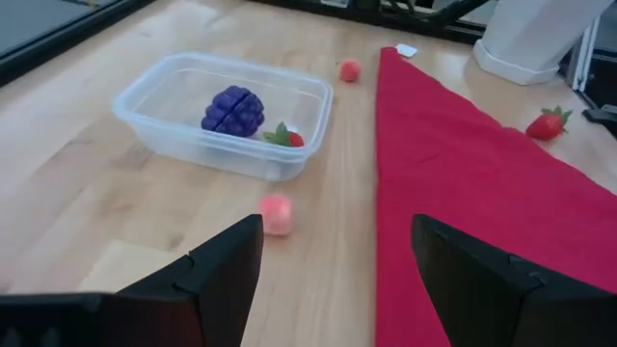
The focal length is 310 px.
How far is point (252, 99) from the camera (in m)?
0.29
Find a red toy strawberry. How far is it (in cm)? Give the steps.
Position in the image: (545, 129)
Edges: (537, 139), (560, 110)
Size in the image = sqrt((560 - 537)^2 + (139 - 110)^2) = 37 px
Real size ≈ 4.4 cm
Distance = focal length * real size / size in the image = 310 * 4.4 / 37 = 36.9 cm
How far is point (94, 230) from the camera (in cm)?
22.1
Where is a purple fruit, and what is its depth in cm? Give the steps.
Position in the image: (234, 112)
Edges: (210, 105), (263, 116)
Size in the image = sqrt((263 - 210)^2 + (116 - 105)^2) = 54 px
Real size ≈ 4.9 cm
Distance = focal length * real size / size in the image = 310 * 4.9 / 54 = 28.1 cm
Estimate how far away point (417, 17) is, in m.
0.57
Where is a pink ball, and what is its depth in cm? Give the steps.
Position in the image: (275, 203)
Edges: (276, 194), (276, 234)
Size in the image = 234 - 194 = 40 px
Real size ≈ 2.9 cm
Distance = focal length * real size / size in the image = 310 * 2.9 / 40 = 22.5 cm
